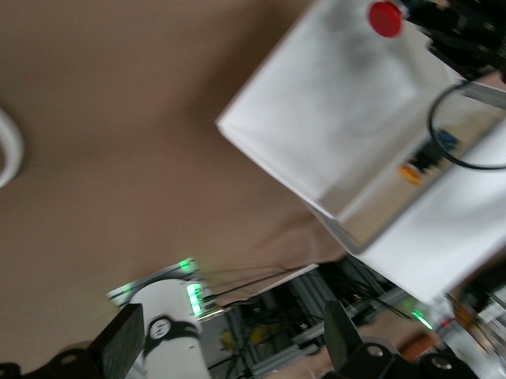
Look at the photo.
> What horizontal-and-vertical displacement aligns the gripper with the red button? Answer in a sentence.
In the plane normal to the approach direction, the tool must move to align with the red button by 15.5cm right and 24.4cm up.
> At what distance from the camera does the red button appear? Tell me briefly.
The camera is separated from the red button by 33.9cm.
